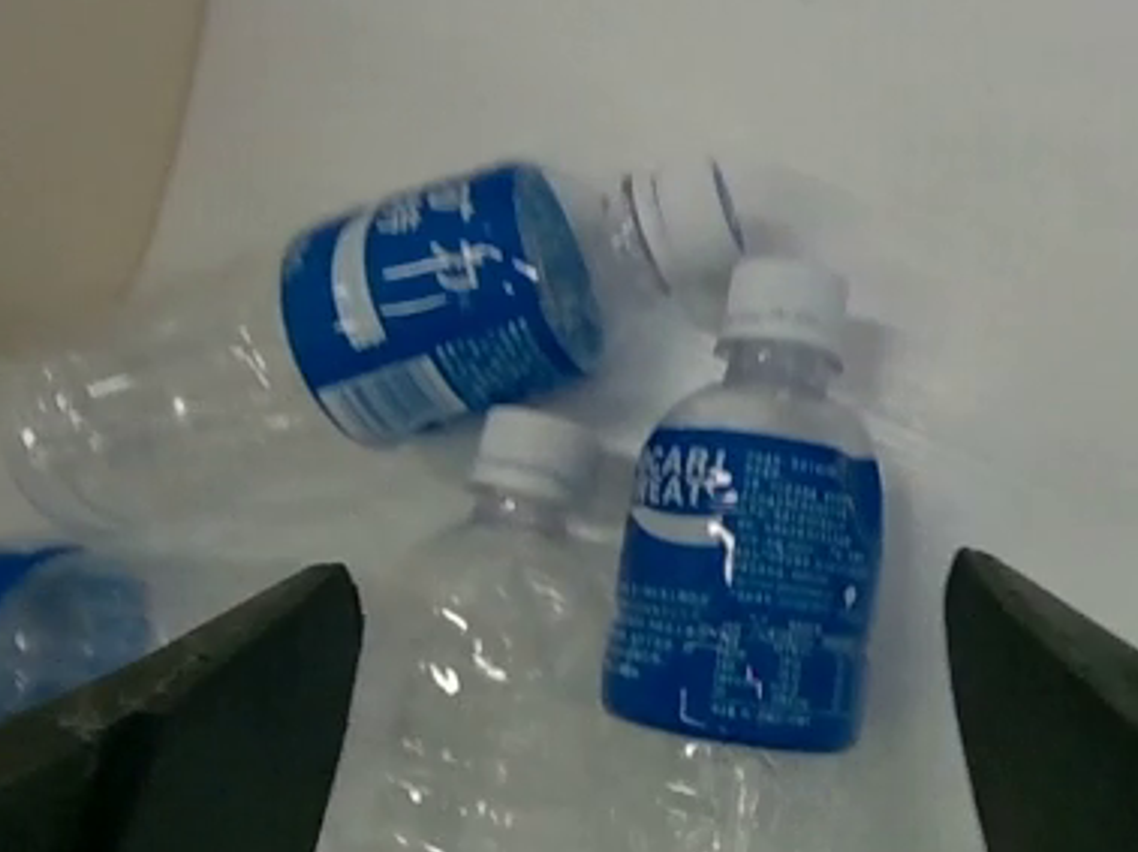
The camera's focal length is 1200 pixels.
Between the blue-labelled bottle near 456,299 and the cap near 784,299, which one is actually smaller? The cap
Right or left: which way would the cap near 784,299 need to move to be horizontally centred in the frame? Left
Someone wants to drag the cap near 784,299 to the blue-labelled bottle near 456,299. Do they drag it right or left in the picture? Left
